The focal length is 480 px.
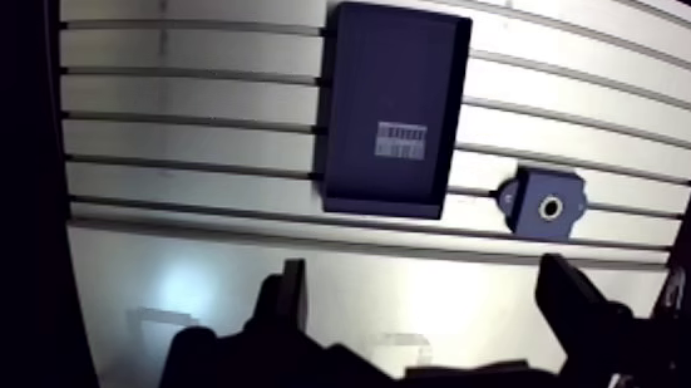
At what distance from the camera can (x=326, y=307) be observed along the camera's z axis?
21.88 inches

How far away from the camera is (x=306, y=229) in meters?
0.529

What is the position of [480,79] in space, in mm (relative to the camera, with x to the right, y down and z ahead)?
(139, -118, 475)

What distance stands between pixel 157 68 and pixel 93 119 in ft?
0.312

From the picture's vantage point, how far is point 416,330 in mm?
577

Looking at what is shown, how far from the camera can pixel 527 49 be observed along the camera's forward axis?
0.464 meters

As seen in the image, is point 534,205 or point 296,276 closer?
point 296,276

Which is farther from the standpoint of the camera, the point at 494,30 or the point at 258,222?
the point at 258,222

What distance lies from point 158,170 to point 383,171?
0.240 m

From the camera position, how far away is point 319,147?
1.621 feet

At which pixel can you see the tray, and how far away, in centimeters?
(369, 62), 45.8 centimeters

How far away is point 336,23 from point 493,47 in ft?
0.528

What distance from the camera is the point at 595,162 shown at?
52.0 centimetres

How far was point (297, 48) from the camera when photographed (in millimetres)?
456

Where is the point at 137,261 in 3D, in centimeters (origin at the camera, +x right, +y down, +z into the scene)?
(-24.2, 7.7, 51.9)

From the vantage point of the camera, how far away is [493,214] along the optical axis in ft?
1.747

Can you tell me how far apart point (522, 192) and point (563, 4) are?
0.696 feet

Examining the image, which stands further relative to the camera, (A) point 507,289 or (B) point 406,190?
(A) point 507,289
